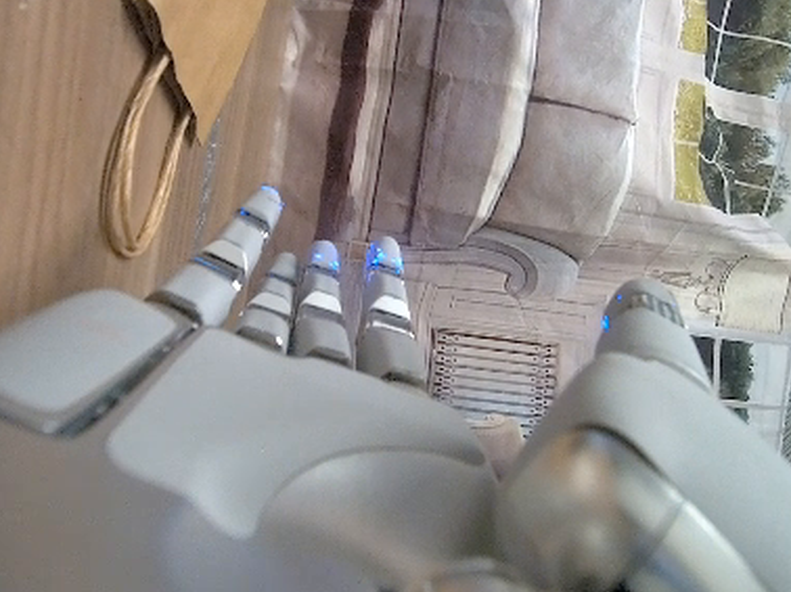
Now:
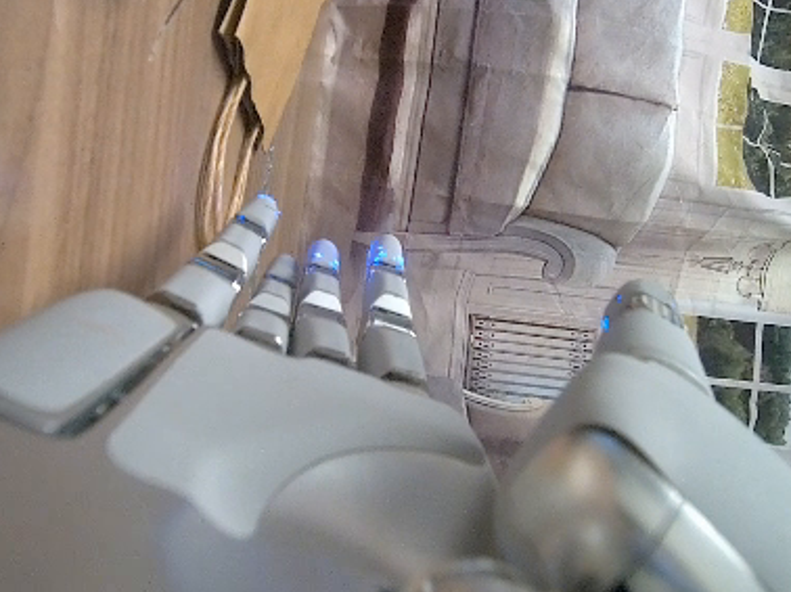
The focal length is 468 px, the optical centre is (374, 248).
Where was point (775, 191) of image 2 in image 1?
[730, 207]
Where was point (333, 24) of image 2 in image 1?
[294, 27]
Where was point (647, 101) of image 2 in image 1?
[606, 115]
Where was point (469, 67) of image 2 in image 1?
[432, 76]
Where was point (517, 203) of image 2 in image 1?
[480, 214]
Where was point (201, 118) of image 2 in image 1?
[107, 91]
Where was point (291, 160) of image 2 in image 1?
[243, 161]
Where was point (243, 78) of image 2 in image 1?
[164, 55]
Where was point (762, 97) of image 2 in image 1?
[717, 116]
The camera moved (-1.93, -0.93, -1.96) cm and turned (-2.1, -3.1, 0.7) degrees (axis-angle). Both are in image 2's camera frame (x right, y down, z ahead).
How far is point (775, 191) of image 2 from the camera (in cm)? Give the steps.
Match in image 1: (730, 207)
Lens distortion: small
With the camera's turn undone = (730, 207) rotated by (2.1, 3.1, -0.7) degrees = (773, 183)
Parallax in y = 183 − 191 = -8 px, too small to triangulate
Estimated depth ≈ 63.5 cm
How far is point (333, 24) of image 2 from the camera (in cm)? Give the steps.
Match in image 1: (294, 27)
Lens distortion: small, but non-square pixels can throw off triangulation
Estimated depth ≈ 59.3 cm
